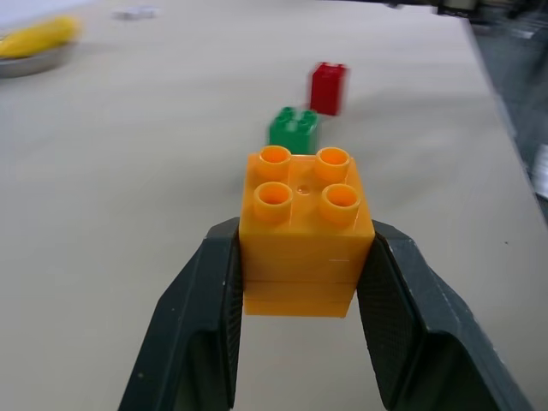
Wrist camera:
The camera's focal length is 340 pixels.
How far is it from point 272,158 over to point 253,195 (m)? 0.014 metres
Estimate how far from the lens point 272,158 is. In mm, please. 98 millimetres
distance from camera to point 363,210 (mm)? 87 millimetres
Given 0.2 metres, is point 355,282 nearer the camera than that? Yep
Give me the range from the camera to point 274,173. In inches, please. 3.6 inches
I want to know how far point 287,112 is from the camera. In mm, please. 266 millimetres
